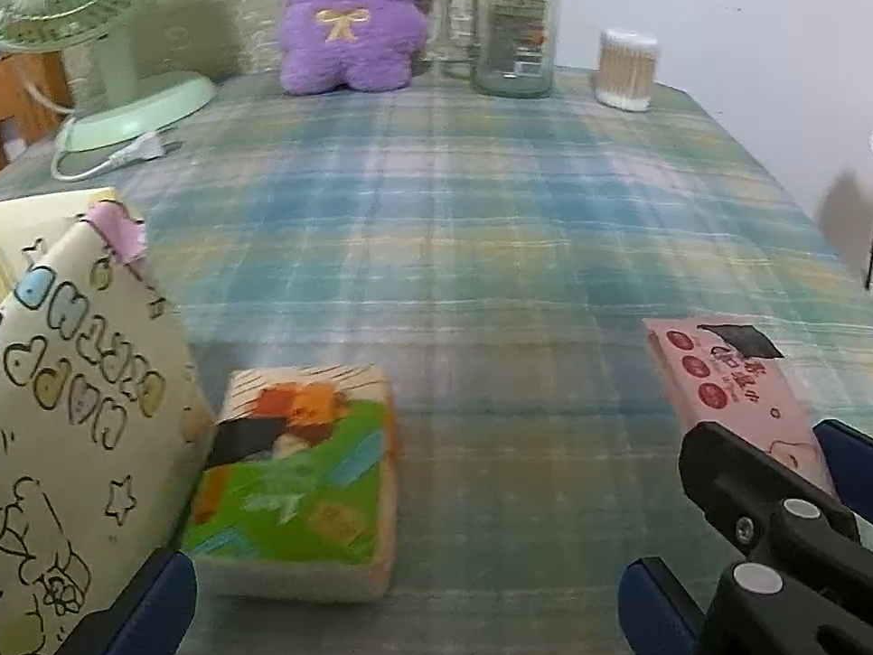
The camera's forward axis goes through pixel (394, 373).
Operator: In the camera's frame, with x forward, y left, z up, what is the (x, y, z) position of the colourful tissue pack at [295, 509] in mm?
Robot: (140, 28, -28)
